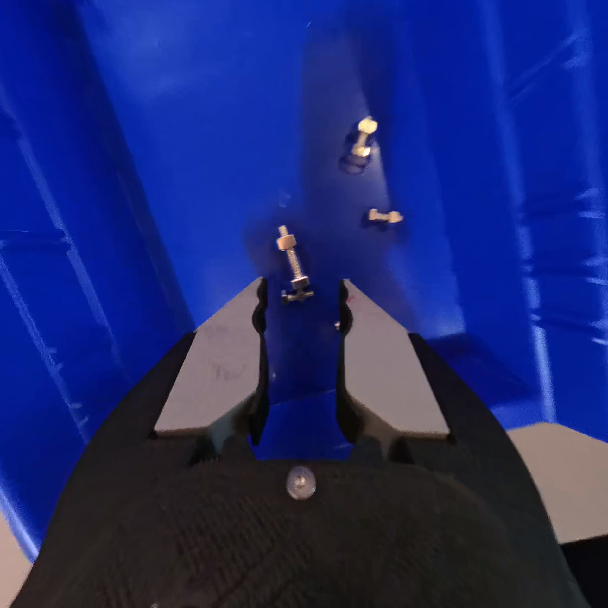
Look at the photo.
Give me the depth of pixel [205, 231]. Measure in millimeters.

162 millimeters.

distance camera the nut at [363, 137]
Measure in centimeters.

That's 14.4 centimeters.

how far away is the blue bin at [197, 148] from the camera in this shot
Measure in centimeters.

That's 15.3 centimeters.

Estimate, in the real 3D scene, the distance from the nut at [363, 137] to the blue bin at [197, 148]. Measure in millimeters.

Estimated: 98 millimeters.

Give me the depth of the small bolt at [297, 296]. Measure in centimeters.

Estimated at 16.1 centimeters.

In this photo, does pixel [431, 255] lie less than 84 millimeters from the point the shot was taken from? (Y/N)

N

